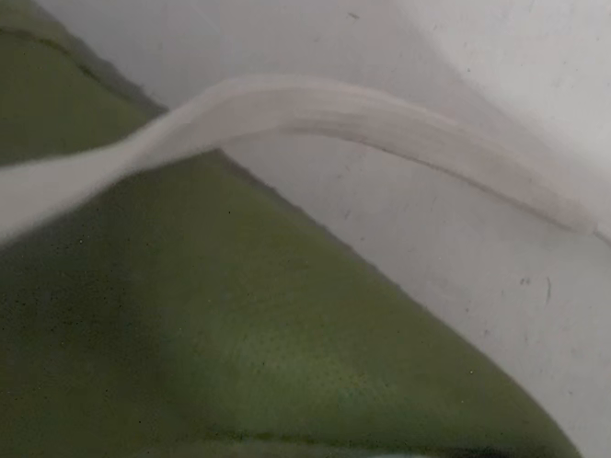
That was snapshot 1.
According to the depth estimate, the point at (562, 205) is 12.9 cm from the camera.
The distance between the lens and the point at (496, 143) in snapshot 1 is 12.8 cm.
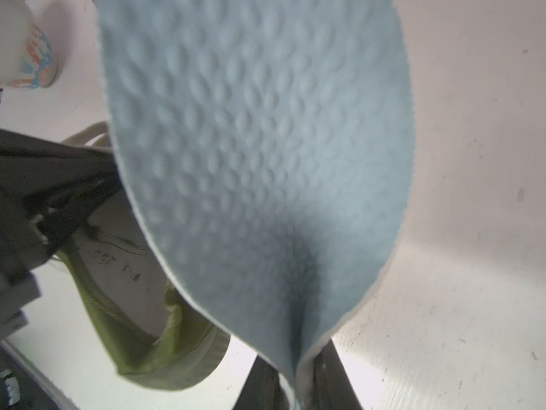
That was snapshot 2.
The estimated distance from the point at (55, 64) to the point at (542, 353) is 64.5 cm.
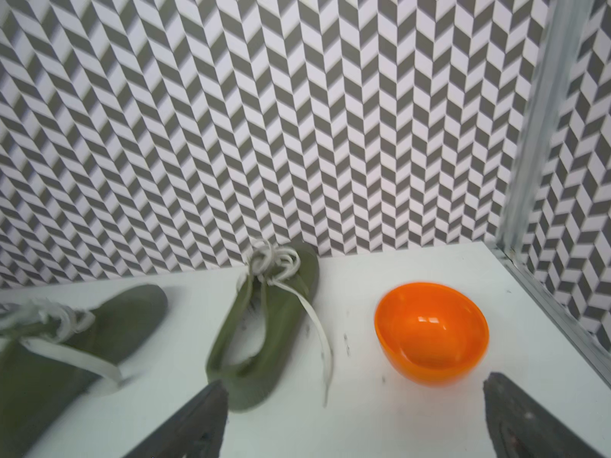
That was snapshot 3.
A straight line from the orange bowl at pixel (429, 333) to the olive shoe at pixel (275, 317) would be 17.5 cm long.
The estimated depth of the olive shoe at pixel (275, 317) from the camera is 29.8 cm.
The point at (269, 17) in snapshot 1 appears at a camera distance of 13.5 cm.
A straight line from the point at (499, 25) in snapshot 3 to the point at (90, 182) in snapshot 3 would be 64.1 cm long.
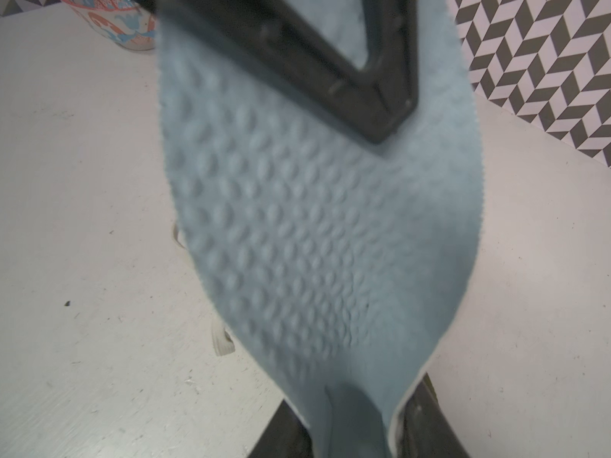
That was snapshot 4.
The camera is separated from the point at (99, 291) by 21.8 cm.
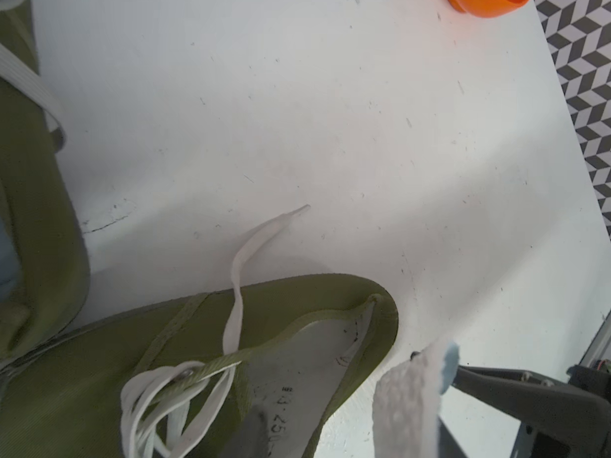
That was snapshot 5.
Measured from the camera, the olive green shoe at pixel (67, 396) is 17.0 cm away.
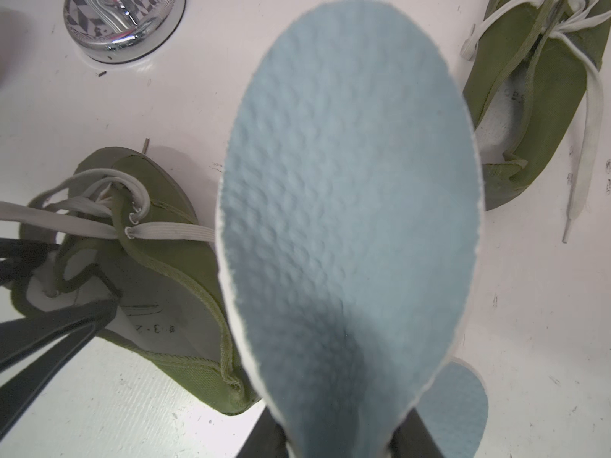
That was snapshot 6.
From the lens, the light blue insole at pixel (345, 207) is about 5.7 cm away.
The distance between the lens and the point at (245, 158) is 5.6 cm.
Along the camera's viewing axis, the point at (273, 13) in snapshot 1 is 13.5 cm out.
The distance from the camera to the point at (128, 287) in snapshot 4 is 22.0 cm.
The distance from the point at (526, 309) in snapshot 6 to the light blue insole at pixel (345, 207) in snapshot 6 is 22.8 cm.
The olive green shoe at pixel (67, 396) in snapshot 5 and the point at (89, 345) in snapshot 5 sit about 2.3 cm from each other.
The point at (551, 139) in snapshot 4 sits 34.7 cm from the camera.
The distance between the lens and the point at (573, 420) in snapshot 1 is 13.2 cm.
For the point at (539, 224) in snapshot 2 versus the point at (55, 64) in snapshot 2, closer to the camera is the point at (539, 224) in snapshot 2.
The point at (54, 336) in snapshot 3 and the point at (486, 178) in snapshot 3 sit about 60.1 cm from each other.
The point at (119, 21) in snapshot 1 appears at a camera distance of 13.6 cm.
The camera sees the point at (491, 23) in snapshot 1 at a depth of 13.1 cm.
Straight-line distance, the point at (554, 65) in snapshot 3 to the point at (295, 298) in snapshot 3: 44.4 cm.
